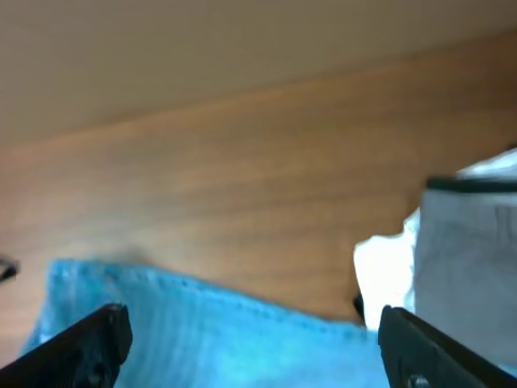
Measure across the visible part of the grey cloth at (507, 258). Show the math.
Actual span ~ 19.0 cm
Edges: (507, 362), (508, 194)
Apparent span = sqrt((508 - 507)**2 + (362 - 194)**2) = 168 px
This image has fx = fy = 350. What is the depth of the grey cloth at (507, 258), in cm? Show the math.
Depth = focal length * actual span / apparent span = 350 * 19.0 / 168 = 39.6 cm
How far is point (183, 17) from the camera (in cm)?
47.6
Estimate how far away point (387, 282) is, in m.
0.415
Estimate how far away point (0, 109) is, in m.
0.616
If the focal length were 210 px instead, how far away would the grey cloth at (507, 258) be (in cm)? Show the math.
Depth = focal length * actual span / apparent span = 210 * 19.0 / 168 = 23.8 cm
